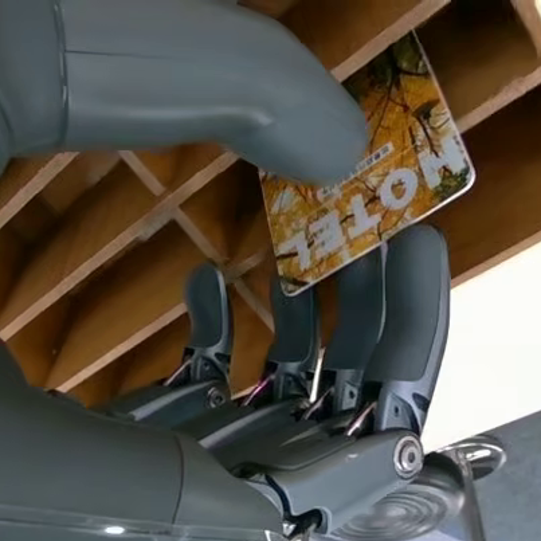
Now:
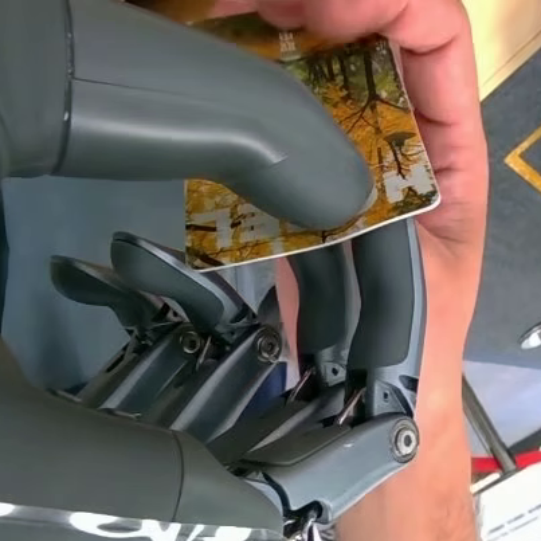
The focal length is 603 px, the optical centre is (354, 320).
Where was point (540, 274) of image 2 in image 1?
out of view
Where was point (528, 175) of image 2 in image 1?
out of view
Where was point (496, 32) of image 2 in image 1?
out of view
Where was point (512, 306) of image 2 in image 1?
out of view
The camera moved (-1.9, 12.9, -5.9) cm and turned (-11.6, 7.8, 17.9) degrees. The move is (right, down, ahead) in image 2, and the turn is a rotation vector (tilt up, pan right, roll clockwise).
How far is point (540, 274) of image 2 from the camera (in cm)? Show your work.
Same point in image 1: out of view, so can't triangulate
Depth ≈ 283.5 cm
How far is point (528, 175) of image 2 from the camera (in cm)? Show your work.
Same point in image 1: out of view, so can't triangulate
Depth ≈ 214.9 cm
